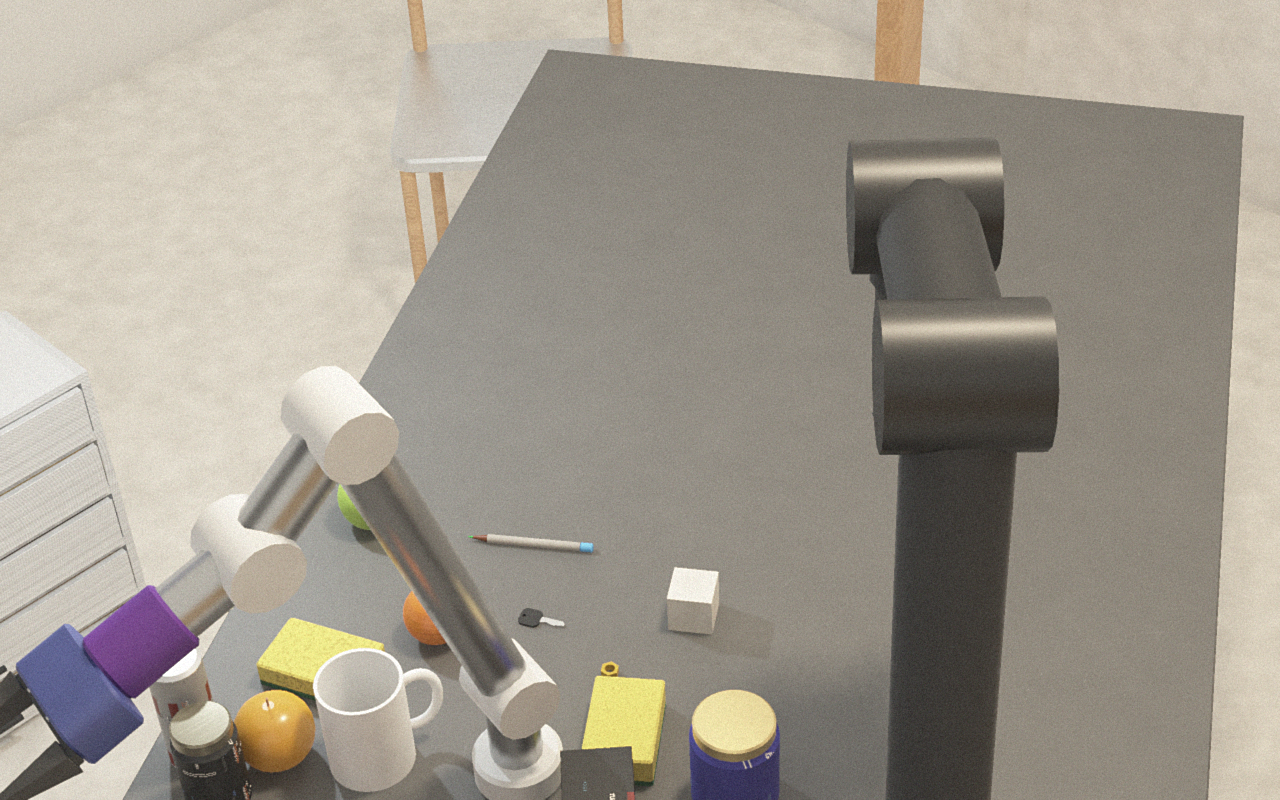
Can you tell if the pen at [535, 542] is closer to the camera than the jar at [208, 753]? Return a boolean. false
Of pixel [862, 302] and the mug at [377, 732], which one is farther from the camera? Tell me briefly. Pixel [862, 302] is deeper.
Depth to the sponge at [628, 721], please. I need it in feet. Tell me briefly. Looks like 6.3 ft.
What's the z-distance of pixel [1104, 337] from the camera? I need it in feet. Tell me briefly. Around 7.8 ft.
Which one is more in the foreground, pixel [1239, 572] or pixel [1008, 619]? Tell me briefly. Pixel [1008, 619] sits closer.
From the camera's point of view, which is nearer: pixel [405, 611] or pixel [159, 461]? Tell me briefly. That's pixel [405, 611].
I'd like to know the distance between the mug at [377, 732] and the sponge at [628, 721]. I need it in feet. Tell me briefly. Roughly 0.8 ft in a straight line.
